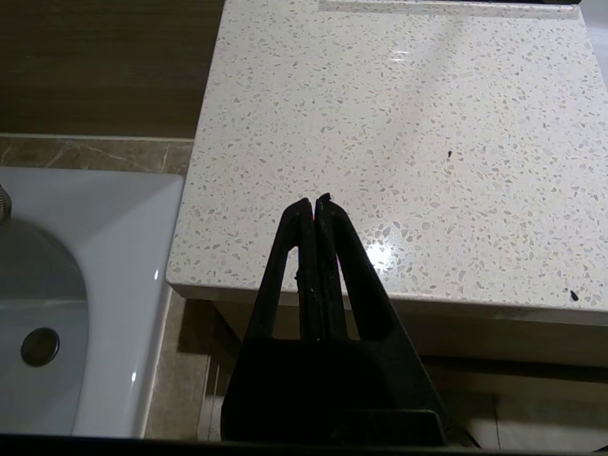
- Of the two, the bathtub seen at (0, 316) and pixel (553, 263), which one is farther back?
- The bathtub seen at (0, 316), I'd say.
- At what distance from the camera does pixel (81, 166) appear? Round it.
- 59 centimeters.
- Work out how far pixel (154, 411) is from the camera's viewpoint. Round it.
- 45 centimeters from the camera.
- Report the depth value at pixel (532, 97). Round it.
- 33 centimeters from the camera.
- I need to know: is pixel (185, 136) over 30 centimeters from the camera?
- yep
